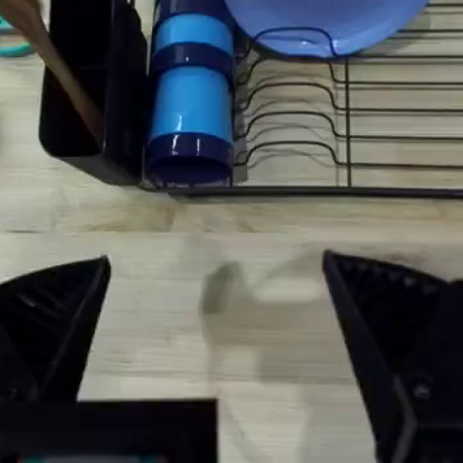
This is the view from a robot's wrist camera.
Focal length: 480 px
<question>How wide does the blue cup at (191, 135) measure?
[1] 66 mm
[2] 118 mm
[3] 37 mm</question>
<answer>1</answer>
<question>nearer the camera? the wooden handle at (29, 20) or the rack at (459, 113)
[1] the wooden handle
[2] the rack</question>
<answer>1</answer>
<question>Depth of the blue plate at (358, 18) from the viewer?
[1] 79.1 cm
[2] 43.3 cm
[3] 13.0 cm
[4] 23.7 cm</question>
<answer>2</answer>
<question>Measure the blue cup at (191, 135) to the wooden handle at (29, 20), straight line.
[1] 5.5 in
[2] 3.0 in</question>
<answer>1</answer>
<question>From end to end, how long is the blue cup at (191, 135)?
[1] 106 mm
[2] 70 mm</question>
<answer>1</answer>
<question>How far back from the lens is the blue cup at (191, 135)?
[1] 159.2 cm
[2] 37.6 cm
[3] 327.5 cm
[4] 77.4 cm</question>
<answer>2</answer>
